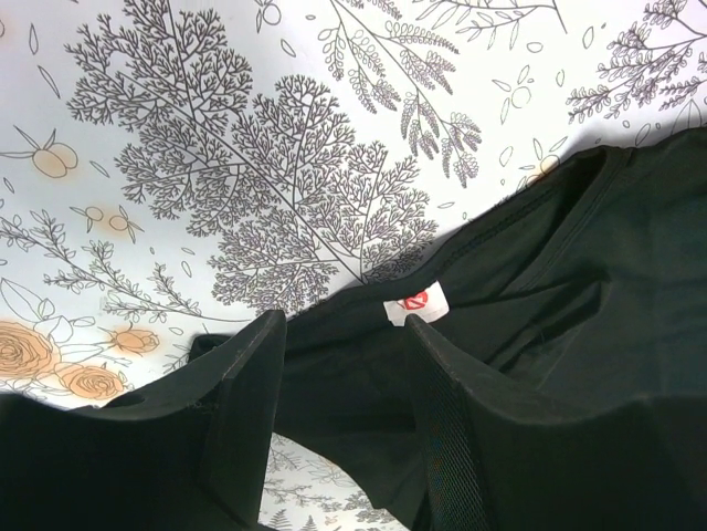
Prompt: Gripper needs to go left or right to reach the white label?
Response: right

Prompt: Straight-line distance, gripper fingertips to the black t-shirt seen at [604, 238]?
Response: 15.4 cm

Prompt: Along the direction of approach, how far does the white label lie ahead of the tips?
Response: 4.5 cm

